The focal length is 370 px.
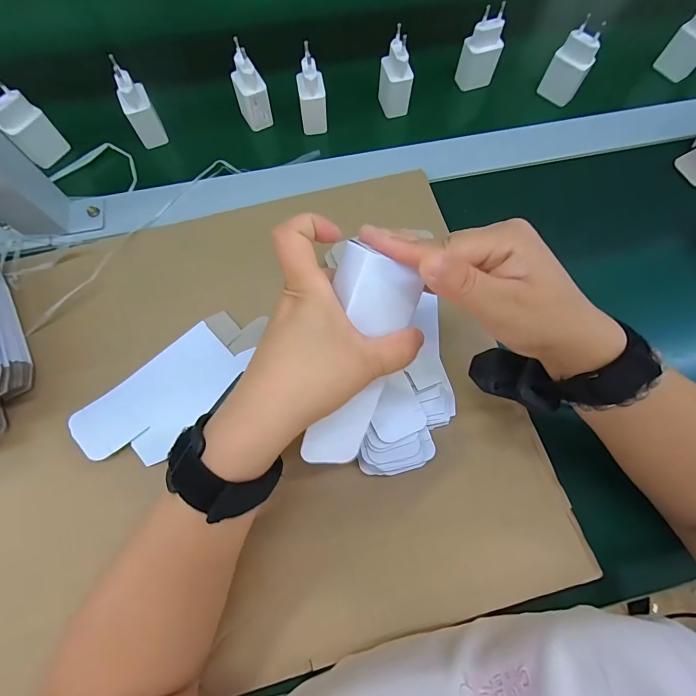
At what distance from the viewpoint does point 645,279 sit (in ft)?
1.629

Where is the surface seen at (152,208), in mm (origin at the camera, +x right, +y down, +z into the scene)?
(-199, -142, 378)

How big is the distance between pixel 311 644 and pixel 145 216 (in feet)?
1.318

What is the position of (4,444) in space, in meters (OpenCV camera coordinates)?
(-0.281, 0.079, 0.304)

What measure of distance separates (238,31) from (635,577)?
0.936 metres

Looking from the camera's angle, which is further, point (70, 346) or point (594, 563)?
point (70, 346)

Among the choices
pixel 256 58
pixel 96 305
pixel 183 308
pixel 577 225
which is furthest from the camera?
pixel 256 58

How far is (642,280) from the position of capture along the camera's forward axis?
0.502m

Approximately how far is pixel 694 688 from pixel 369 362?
193 millimetres

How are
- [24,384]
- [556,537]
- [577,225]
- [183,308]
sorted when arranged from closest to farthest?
1. [556,537]
2. [24,384]
3. [183,308]
4. [577,225]

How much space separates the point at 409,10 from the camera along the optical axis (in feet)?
2.104

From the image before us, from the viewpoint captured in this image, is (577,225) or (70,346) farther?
(577,225)

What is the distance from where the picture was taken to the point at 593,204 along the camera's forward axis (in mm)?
531

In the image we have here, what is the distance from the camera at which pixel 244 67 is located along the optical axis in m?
0.378

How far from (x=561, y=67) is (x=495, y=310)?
0.415 meters

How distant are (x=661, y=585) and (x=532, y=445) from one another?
12.5cm

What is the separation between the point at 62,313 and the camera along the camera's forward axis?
13.00 inches

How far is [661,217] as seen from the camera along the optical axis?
0.448 m

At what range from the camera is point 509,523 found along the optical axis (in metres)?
0.294

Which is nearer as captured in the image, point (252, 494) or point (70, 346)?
point (252, 494)

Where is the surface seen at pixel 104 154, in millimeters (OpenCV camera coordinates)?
(-269, -213, 410)

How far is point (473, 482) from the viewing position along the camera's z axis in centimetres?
30.8

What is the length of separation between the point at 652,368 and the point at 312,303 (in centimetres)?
18.6
